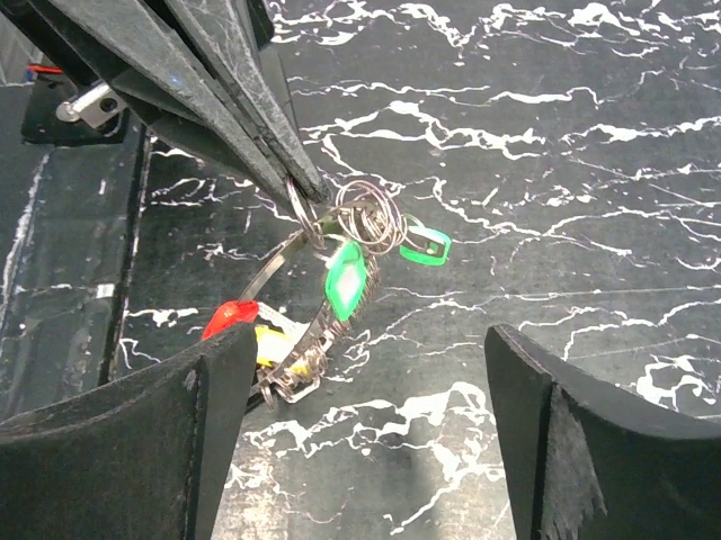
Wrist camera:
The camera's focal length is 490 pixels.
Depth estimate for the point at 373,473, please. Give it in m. ~0.265 m
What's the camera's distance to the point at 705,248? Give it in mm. ~311 mm
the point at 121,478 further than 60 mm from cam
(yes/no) yes
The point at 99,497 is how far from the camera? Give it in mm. ~71 mm
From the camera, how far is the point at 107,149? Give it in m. ~0.362 m
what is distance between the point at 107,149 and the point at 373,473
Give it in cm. ~29.0 cm
